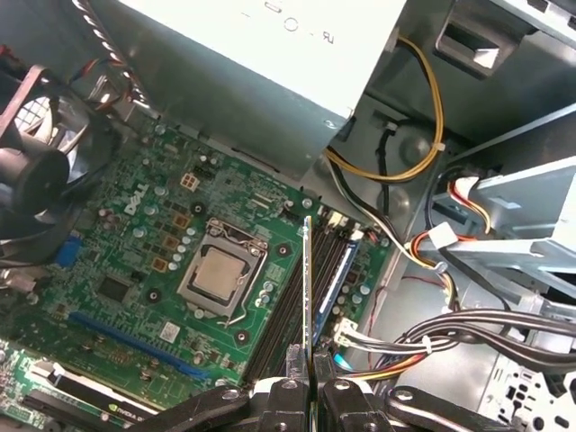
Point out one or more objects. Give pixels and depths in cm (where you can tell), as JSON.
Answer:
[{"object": "processor socket", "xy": [220, 274], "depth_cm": 27.5}, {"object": "blue strip", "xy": [330, 295], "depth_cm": 26.7}, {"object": "ram", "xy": [307, 269]}, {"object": "case fan", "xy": [36, 172], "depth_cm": 16.8}]

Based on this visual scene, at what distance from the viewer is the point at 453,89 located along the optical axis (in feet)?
0.830

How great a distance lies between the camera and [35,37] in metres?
0.169

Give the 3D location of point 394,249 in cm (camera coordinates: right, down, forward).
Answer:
(9.3, 2.5, 30.9)

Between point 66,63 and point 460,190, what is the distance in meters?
0.261

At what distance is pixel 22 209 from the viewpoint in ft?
0.568

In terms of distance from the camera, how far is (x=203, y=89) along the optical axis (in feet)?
0.654

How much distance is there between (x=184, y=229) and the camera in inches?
11.00

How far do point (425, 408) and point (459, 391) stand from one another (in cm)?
28.3

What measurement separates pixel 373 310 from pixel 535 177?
0.501ft

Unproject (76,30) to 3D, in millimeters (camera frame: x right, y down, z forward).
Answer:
(-114, -104, 191)

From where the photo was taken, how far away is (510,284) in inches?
10.33

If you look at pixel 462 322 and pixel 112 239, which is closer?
pixel 462 322

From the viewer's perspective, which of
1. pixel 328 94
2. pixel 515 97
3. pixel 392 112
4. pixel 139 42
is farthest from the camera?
pixel 392 112

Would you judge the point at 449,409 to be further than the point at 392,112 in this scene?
No

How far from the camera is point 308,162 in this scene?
24.1cm

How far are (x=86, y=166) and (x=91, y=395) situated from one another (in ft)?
0.440

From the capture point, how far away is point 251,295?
11.10 inches
